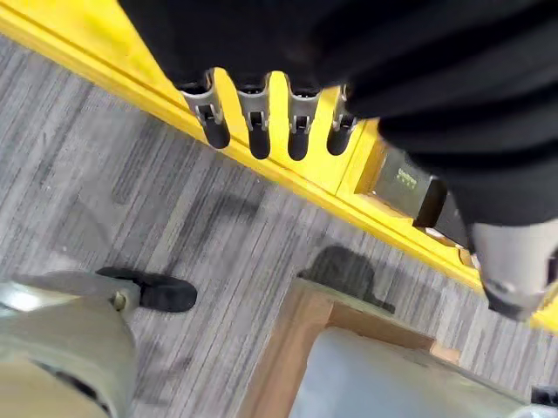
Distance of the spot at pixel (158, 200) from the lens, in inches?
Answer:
22.6 inches
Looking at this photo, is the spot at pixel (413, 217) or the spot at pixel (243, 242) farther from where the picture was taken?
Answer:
the spot at pixel (243, 242)
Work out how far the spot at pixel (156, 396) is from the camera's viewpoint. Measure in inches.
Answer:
22.6 inches
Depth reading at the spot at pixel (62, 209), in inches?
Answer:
20.9 inches
